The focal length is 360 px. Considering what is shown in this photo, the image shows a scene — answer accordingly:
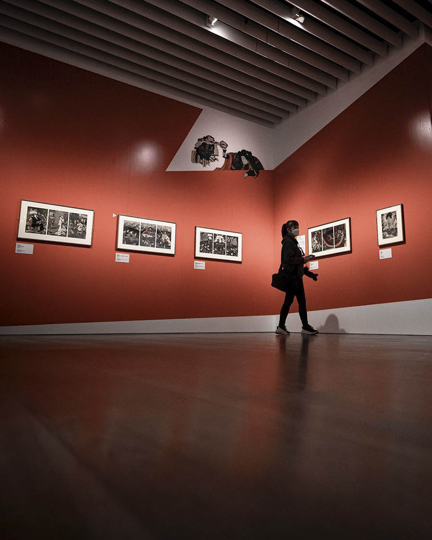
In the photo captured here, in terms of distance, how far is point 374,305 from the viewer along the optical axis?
19.9 ft

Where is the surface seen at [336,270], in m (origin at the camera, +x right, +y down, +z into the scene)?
(2.33, 0.01, 6.85)

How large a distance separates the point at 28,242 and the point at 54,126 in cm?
212

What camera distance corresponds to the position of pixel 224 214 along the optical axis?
309 inches

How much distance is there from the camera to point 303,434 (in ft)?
1.38

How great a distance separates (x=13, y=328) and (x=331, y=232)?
585 cm

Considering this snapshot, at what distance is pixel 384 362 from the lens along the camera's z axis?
4.50 feet

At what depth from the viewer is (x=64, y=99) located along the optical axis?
6363 millimetres

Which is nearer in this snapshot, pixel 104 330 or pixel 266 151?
pixel 104 330

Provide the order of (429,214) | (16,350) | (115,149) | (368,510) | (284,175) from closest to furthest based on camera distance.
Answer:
(368,510) → (16,350) → (429,214) → (115,149) → (284,175)

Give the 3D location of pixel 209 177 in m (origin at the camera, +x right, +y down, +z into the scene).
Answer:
(-0.15, -2.02, 7.75)

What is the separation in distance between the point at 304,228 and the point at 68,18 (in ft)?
18.8

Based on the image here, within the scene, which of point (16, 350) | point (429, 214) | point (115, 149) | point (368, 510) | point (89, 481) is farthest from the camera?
point (115, 149)

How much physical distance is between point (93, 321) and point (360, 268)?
4797mm

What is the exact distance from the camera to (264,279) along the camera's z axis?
26.7 ft

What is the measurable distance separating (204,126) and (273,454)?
8212 mm

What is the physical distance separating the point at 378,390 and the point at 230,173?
767cm

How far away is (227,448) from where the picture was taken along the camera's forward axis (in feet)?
1.16

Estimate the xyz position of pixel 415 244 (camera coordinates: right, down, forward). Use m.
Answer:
(3.14, -0.41, 5.60)

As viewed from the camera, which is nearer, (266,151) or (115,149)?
(115,149)

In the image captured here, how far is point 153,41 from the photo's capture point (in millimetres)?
6289

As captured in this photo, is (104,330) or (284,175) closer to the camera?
(104,330)

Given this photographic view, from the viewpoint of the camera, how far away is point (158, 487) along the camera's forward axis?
0.25 m
